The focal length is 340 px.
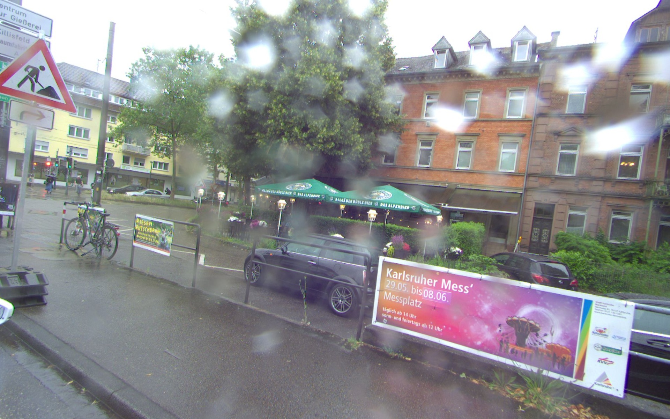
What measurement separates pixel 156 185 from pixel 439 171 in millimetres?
47758

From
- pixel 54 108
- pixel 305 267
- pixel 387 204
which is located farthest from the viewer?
pixel 387 204

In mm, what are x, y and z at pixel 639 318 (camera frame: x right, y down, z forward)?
(2515, 793, 2855)

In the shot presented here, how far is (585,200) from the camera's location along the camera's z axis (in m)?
20.6

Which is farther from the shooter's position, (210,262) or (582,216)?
(582,216)

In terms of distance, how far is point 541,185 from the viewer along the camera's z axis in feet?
71.1

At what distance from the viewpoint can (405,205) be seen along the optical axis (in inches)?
513

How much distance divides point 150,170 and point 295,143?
4533 centimetres

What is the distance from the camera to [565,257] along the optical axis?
49.6ft

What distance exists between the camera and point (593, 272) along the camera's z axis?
14.6 m

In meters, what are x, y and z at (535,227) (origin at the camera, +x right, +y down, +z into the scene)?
(12.70, 0.53, 21.92)

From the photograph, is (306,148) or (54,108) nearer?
(54,108)

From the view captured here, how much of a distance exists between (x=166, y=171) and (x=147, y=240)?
5582cm

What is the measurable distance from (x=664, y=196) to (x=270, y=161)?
20848 mm

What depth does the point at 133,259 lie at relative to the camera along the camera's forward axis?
838cm

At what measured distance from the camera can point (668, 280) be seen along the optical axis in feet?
44.4

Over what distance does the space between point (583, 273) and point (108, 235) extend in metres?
17.1

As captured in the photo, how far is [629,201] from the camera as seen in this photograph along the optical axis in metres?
19.6

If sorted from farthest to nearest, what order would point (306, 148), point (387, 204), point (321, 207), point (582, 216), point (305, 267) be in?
point (321, 207) > point (582, 216) > point (306, 148) > point (387, 204) > point (305, 267)

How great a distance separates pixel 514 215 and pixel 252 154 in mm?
15916

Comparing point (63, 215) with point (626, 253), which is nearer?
point (63, 215)

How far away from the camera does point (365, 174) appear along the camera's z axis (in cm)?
2266

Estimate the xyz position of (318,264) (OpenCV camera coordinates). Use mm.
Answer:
(-368, 880, 6926)
